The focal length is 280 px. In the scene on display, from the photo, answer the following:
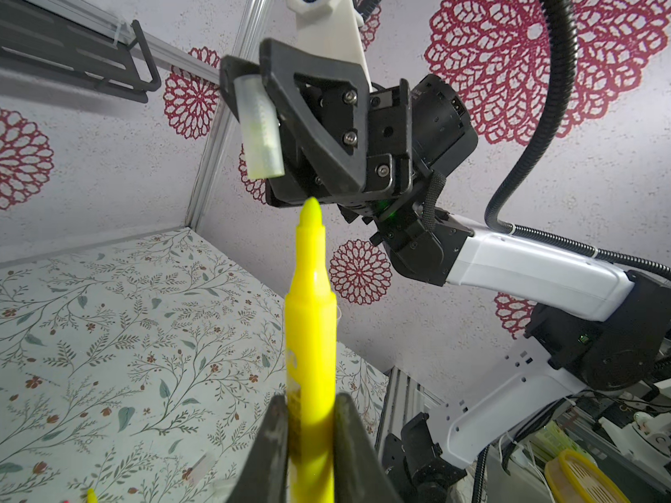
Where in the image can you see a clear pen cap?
(259,130)

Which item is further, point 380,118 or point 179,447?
point 179,447

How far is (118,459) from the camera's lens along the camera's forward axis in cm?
33.8

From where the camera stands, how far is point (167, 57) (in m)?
0.539

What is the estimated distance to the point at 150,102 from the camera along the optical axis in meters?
0.582

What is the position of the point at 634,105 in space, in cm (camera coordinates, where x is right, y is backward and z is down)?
(53.1, -54.7, -24.5)

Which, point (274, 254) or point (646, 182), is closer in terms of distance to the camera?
point (646, 182)

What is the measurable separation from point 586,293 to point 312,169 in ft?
1.016

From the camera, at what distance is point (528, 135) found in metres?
0.601

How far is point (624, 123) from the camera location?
1.824 ft

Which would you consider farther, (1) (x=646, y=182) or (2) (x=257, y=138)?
(1) (x=646, y=182)

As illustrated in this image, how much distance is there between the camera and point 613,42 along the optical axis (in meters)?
0.536

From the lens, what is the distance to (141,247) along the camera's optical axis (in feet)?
2.181

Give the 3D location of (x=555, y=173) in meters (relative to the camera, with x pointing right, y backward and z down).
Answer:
(0.438, -0.603, -0.147)

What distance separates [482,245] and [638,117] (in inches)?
20.94

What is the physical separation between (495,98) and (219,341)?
0.732m

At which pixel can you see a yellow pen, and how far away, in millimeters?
(310, 313), 75 millimeters

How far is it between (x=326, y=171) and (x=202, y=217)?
84.8 centimetres

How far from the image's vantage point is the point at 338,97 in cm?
15.8
